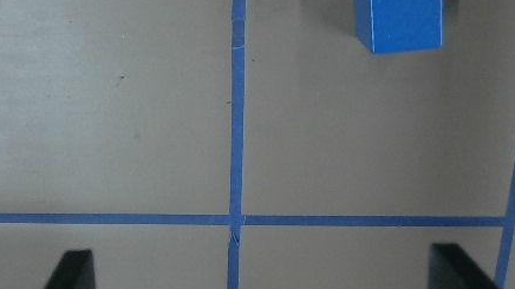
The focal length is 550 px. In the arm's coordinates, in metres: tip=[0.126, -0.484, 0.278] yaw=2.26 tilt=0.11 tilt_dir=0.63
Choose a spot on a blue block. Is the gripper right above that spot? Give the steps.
Blue block: at (397, 2)
Where the gripper would land: (236, 61)
Error right in the picture ≈ 0.109 m
Error up in the picture ≈ 0.050 m
Picture right, in the arm's axes = (cos(yaw), sin(yaw)) = (cos(2.26), sin(2.26)) = (-0.636, 0.772)
Picture up, in the arm's axes = (-sin(yaw), cos(yaw)) = (-0.772, -0.636)
Move = error right × picture right + error up × picture up = 0.109 × (-0.636, 0.772) + 0.050 × (-0.772, -0.636) = (-0.108, 0.052) m
Goal = tip + move = (0.126, -0.484) + (-0.108, 0.052) = (0.018, -0.432) m
Length of the move = √((-0.108)² + 0.052²) = 0.120 m
Lined up (within 0.02 m)? 0.120 ≥ 0.02, so no
